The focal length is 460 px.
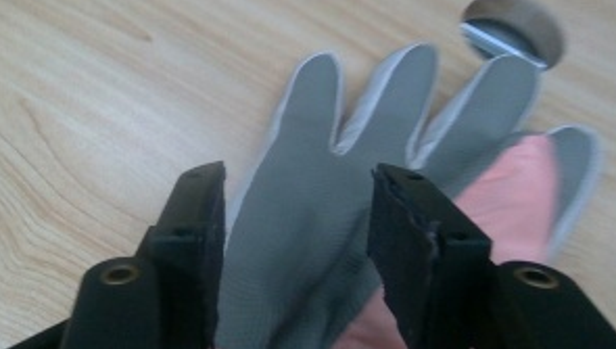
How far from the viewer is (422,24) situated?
0.750 feet

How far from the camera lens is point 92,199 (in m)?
0.169

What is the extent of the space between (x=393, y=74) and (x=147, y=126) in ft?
0.335

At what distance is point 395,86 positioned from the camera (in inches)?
7.07

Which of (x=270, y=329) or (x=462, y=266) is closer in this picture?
(x=462, y=266)

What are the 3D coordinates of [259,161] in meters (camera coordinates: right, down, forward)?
(-0.017, -0.004, 0.158)

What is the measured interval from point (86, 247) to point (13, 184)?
4.1cm

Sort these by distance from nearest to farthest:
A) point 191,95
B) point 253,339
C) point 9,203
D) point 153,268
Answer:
point 153,268, point 253,339, point 9,203, point 191,95

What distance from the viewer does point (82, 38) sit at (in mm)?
198

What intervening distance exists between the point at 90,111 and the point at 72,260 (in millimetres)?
64

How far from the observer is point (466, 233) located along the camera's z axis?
0.076 meters

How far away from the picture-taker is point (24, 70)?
18.8 centimetres

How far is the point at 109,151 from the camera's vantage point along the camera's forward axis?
17.8cm

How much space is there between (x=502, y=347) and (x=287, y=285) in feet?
0.183

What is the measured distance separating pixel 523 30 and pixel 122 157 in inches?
7.85

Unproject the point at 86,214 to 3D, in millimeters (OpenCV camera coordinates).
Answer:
(-86, 15, 166)

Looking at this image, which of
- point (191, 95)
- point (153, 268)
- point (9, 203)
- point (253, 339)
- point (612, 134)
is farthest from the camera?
point (612, 134)

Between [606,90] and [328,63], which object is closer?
[328,63]

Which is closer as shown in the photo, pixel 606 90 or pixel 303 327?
pixel 303 327

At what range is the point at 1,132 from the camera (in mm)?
174

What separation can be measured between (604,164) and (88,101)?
223mm

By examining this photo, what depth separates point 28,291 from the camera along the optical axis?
0.152 meters

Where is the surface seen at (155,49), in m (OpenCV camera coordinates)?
(-0.070, -0.057, 0.202)
